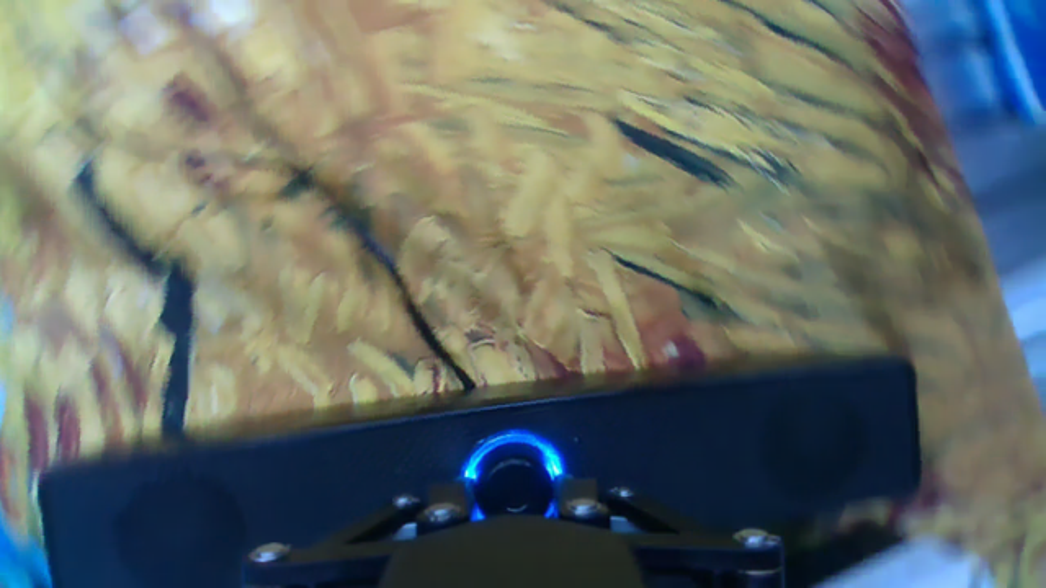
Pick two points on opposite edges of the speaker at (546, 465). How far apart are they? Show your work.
Physical span ≈ 31.4 cm
Endpoints: (45, 523), (916, 424)
Span in pixels = √((916 − 45)² + (523 − 424)²) = 877 px
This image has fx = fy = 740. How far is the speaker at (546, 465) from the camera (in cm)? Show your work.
Distance from the camera = focal length × physical span / span in pixels = 740 × 31.4 / 877 = 26.5 cm
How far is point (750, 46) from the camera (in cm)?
33.5
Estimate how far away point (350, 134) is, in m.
0.312
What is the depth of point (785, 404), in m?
0.280
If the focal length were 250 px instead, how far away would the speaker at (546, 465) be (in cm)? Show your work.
Distance from the camera = focal length × physical span / span in pixels = 250 × 31.4 / 877 = 9.0 cm
